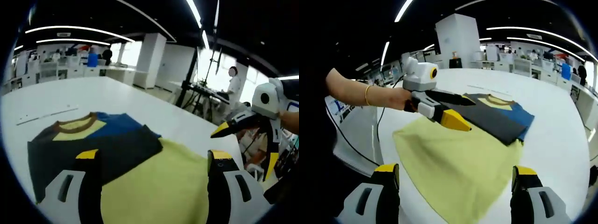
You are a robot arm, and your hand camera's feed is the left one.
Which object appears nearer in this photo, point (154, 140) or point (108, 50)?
point (154, 140)

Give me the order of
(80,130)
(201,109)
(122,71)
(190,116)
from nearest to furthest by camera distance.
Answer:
(80,130)
(190,116)
(201,109)
(122,71)

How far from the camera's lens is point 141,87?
4188mm

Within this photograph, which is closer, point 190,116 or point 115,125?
point 115,125

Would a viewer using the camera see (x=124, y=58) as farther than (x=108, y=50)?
Yes

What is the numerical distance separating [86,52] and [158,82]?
14.781 ft

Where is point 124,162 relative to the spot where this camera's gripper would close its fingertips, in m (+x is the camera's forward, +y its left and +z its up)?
(0.036, 0.051, -0.049)

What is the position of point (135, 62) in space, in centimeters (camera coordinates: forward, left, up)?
(473.0, 96.9, 244.8)

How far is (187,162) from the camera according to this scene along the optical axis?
19.6 cm

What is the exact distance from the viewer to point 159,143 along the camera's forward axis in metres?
0.236

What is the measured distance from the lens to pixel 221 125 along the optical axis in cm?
18.6

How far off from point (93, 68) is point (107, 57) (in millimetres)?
2269

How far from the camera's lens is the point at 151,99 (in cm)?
56.0

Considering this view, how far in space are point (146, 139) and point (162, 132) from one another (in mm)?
70

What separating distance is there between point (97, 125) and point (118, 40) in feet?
22.149

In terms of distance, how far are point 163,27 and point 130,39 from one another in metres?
2.682

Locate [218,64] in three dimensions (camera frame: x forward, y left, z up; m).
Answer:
(1.074, -0.898, 0.622)

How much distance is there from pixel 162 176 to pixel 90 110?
29.6cm

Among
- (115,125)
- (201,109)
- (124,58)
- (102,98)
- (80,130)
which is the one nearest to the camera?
(80,130)

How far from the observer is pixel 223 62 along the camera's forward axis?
3106 millimetres

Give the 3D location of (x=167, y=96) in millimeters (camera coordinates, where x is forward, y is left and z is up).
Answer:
(3872, -540, 520)

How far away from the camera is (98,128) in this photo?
223mm

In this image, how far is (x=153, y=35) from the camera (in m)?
3.491

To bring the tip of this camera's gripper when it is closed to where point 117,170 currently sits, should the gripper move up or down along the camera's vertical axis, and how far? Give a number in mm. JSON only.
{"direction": "down", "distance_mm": 55}

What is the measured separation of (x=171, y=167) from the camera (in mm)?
179

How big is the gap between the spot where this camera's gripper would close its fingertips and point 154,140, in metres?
0.113

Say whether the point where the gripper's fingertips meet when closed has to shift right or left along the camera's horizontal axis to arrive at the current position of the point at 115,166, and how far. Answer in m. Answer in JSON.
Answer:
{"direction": "left", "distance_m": 0.065}
